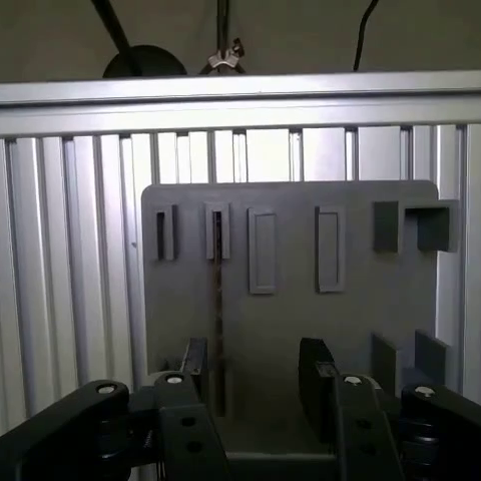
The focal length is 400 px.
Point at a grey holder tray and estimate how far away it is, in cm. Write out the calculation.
Pixel: (330, 261)
Endpoints: (146, 320), (434, 315)
Span in pixels = √((434 − 146)² + (320 − 315)²) = 288 px
True span ≈ 20.5 cm
Depth = focal length × true span / span in pixels = 400 × 20.5 / 288 = 28.5 cm
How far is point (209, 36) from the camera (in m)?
1.027
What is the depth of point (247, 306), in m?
0.277
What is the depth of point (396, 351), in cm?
24.7
